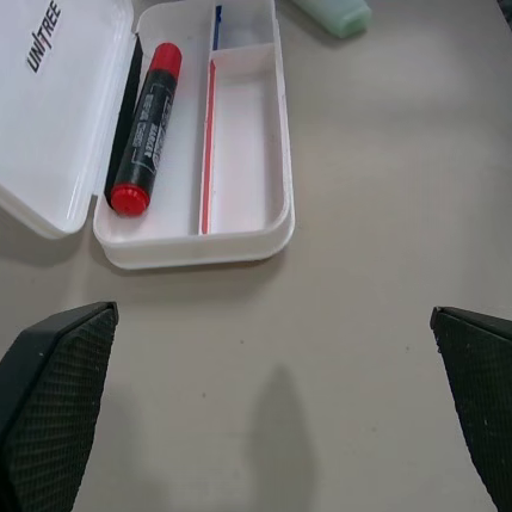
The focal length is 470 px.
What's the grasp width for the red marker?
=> roughly 0.6in
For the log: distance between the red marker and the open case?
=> roughly 2.4in
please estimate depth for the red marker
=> roughly 8.9in
